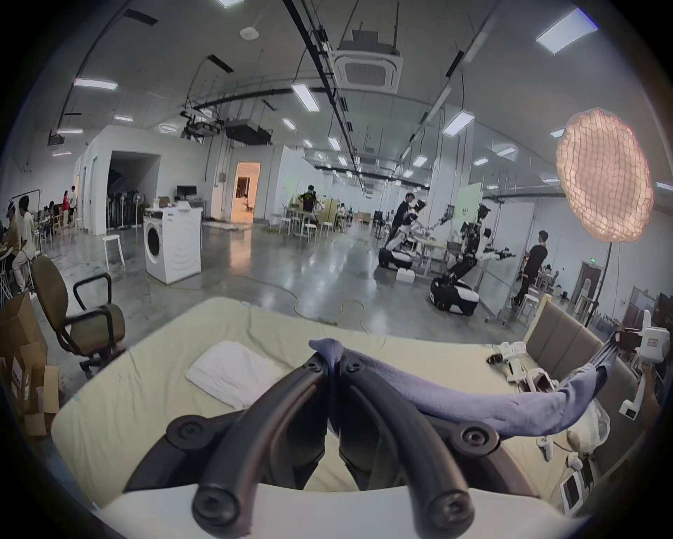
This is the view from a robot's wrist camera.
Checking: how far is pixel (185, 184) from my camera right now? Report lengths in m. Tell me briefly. Looking through the camera, pixel (185, 184) is about 5.22 meters away.
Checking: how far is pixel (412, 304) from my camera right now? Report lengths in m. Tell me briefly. Looking through the camera, pixel (412, 304) is about 2.52 meters away.
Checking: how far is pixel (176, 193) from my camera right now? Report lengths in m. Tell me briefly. Looking through the camera, pixel (176, 193) is about 4.98 meters away.
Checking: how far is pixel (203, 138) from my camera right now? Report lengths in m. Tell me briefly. Looking through the camera, pixel (203, 138) is about 5.23 meters away.
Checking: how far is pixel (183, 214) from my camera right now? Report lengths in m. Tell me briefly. Looking through the camera, pixel (183, 214) is about 1.74 meters away.
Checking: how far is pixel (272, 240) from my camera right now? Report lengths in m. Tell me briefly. Looking through the camera, pixel (272, 240) is about 4.73 meters away.
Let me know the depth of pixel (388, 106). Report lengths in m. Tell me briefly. Pixel (388, 106) has a depth from the camera of 5.19 meters.
